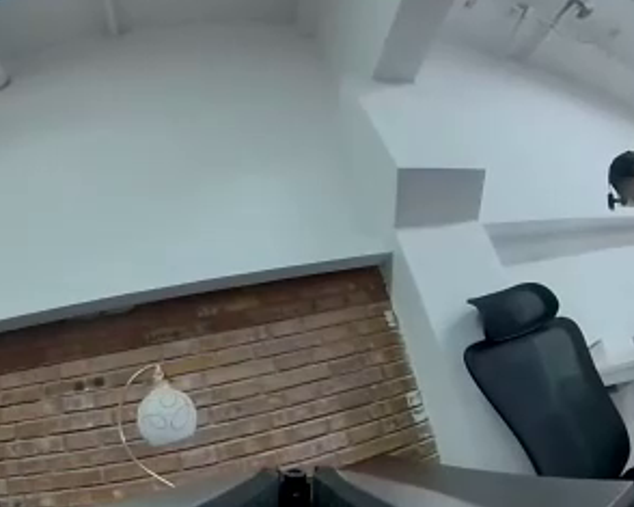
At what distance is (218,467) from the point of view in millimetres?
830

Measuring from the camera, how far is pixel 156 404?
1.959ft

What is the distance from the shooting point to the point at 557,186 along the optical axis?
168.0 centimetres

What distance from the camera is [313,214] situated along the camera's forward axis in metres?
1.20

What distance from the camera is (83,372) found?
88.2 cm

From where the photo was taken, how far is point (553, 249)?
1.65 metres

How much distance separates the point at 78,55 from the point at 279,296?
181.8 centimetres

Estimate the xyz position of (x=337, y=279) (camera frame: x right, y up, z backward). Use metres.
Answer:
(0.079, -0.098, -1.243)

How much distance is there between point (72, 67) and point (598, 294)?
318.7cm

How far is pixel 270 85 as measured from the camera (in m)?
1.56

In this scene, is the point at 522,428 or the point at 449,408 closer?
the point at 522,428

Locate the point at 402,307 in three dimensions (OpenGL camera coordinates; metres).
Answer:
(0.314, -0.193, -1.163)

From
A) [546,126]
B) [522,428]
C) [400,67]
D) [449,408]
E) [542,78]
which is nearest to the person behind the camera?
[522,428]

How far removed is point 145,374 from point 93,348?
212 millimetres

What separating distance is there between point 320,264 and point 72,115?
1325 millimetres

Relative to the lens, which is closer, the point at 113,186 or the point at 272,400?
the point at 272,400

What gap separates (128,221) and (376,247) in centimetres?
88.4

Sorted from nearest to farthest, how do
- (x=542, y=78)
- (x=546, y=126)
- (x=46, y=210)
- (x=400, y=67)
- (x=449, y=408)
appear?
(x=449, y=408), (x=46, y=210), (x=400, y=67), (x=546, y=126), (x=542, y=78)

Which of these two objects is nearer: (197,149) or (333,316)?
(333,316)

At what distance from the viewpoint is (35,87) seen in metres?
1.33

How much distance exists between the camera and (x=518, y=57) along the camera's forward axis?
241.7 cm

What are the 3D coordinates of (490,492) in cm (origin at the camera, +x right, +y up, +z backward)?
(28.5, -36.9, -39.7)

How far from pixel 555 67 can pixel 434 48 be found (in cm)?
142.6
